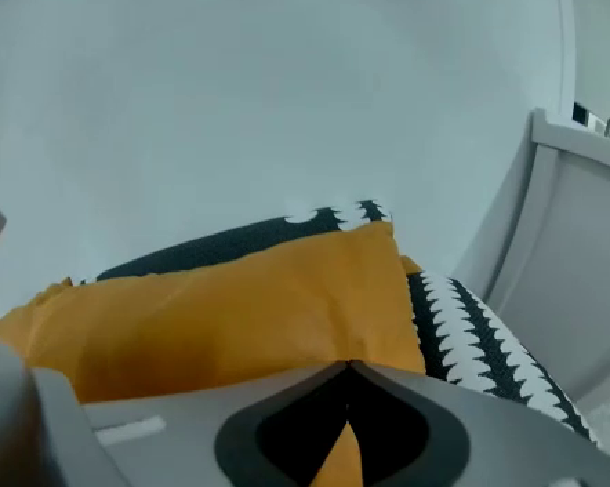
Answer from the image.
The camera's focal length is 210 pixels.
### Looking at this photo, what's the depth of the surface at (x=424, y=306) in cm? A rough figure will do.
22

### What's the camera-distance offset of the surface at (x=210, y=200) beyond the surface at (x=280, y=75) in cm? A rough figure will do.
7

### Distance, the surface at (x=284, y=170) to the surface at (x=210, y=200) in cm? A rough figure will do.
12

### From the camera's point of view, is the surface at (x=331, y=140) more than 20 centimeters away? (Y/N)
Y

